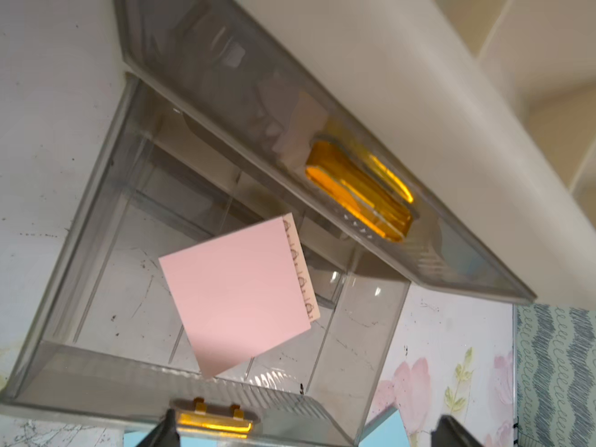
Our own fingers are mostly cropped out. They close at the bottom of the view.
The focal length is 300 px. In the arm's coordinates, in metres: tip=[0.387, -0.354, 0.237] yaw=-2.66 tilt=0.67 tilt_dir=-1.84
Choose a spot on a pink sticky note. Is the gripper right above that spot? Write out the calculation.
Pink sticky note: pixel (230, 277)
Going straight down, the gripper lands at: (226, 350)
Error right in the picture ≈ 0.001 m
Error up in the picture ≈ 0.042 m
Picture right, in the arm's axes = (cos(yaw), sin(yaw)) = (cos(-2.66), sin(-2.66)) = (-0.886, -0.463)
Picture up, in the arm's axes = (-sin(yaw), cos(yaw)) = (0.463, -0.886)
Move = error right × picture right + error up × picture up = 0.001 × (-0.886, -0.463) + 0.042 × (0.463, -0.886) = (0.019, -0.038) m
Goal = tip + move = (0.387, -0.354) + (0.019, -0.038) = (0.406, -0.392) m
Distance to move = √(0.019² + (-0.038)²) = 0.042 m
Lined up (within 0.02 m)? 0.042 ≥ 0.02, so no
